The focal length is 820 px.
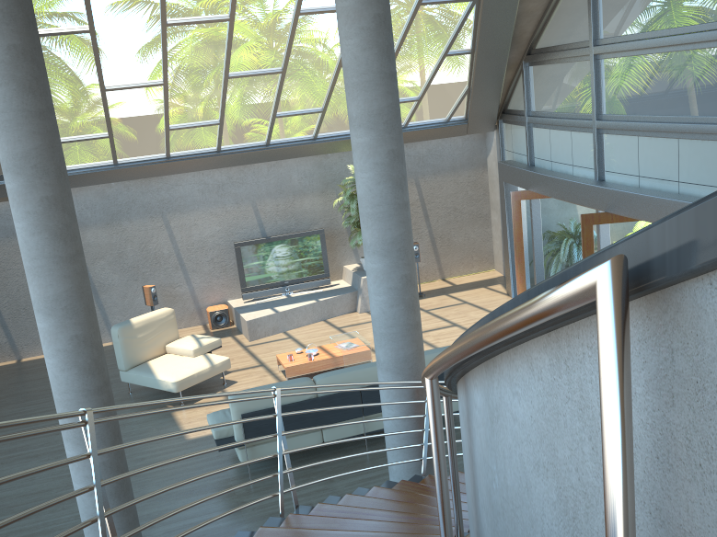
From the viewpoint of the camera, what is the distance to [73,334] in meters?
5.42

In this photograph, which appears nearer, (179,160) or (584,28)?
(584,28)

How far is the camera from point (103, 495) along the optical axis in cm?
294

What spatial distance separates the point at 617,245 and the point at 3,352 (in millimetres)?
13823

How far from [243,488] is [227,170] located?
7096 millimetres

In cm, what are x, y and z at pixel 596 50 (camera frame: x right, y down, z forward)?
(286, -262, 981)

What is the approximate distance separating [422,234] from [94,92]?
22.4 ft

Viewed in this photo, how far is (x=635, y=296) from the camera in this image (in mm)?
1136

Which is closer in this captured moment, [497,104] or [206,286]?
[497,104]

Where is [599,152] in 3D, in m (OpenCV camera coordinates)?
(3.02, -1.45, 10.17)

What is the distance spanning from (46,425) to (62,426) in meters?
8.53

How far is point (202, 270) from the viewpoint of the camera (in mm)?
14155

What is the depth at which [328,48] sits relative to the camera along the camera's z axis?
10.6 meters

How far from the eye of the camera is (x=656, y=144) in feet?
29.4

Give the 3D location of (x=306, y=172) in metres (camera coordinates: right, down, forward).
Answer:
(-0.91, -1.68, 14.38)

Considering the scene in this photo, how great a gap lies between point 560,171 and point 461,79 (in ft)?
7.08

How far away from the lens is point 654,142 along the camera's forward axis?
29.5 ft

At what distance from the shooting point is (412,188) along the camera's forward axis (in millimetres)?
15021

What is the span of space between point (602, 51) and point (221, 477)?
653cm

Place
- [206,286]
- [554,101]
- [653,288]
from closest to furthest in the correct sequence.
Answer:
[653,288] → [554,101] → [206,286]

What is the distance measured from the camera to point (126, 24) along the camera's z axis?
9143 millimetres

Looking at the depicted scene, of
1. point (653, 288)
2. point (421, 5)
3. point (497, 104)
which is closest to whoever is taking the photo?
point (653, 288)

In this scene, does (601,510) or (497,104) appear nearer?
(601,510)
